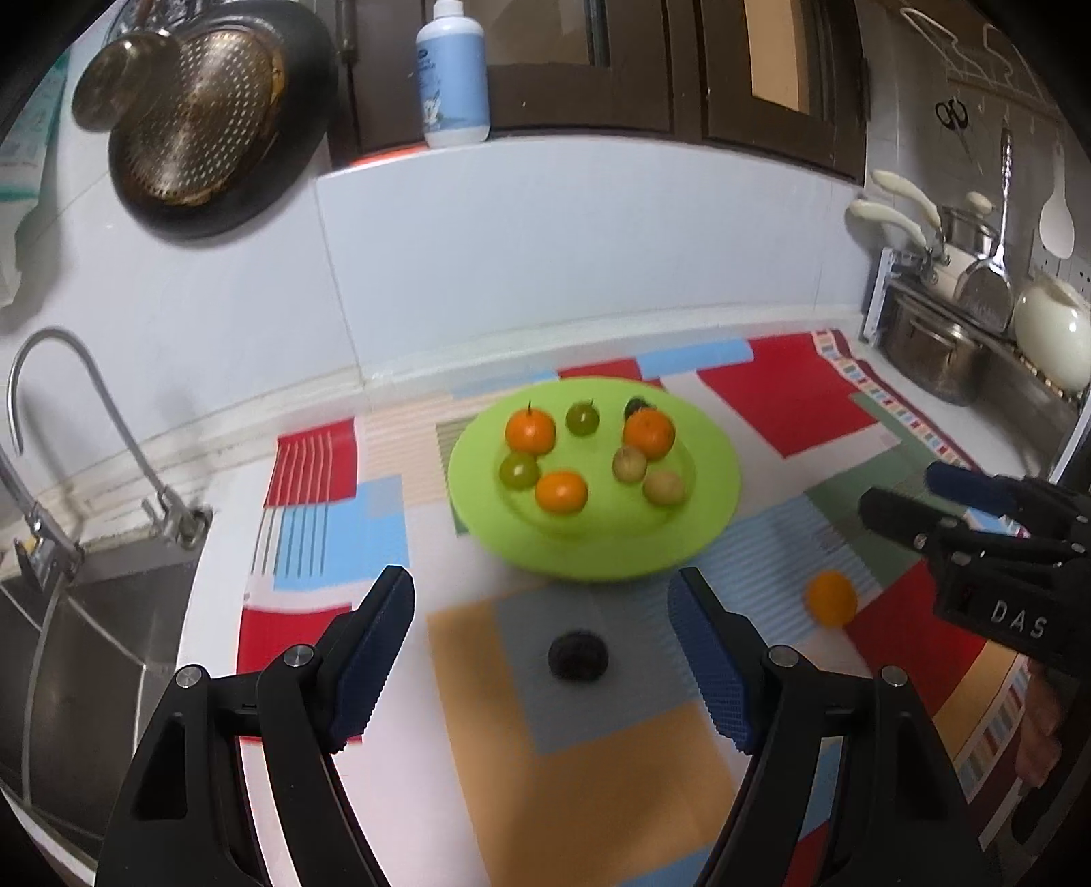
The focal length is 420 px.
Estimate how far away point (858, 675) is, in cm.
17.2
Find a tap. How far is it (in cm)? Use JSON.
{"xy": [191, 522], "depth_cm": 30.2}
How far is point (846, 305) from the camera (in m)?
0.482
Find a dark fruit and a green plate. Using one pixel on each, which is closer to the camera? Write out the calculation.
Dark fruit: at (577, 654), depth: about 19.0 cm
Green plate: at (622, 537), depth: about 26.5 cm
Depths: 19.0 < 26.5
Closer to the camera: dark fruit
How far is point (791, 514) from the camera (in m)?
0.273
